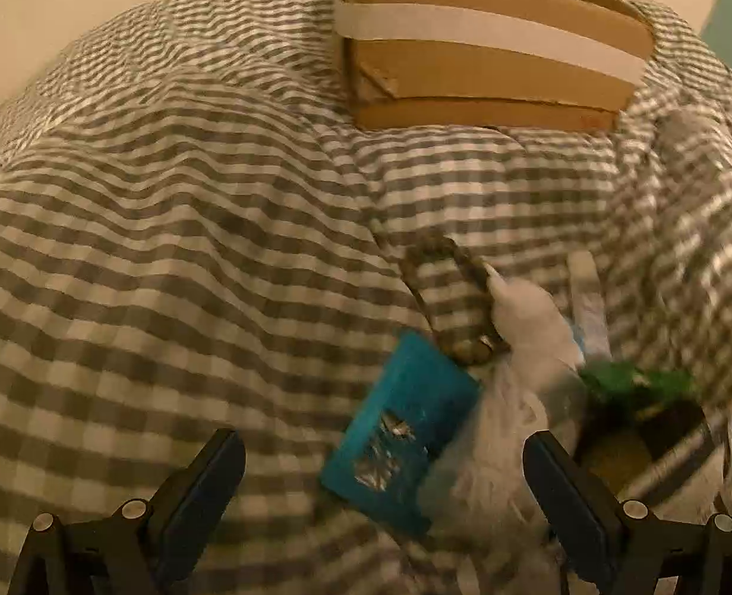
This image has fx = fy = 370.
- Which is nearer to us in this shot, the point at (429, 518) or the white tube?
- the point at (429, 518)
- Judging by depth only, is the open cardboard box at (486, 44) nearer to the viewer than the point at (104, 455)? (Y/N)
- N
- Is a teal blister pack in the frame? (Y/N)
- Y
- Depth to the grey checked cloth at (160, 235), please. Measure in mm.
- about 148 mm
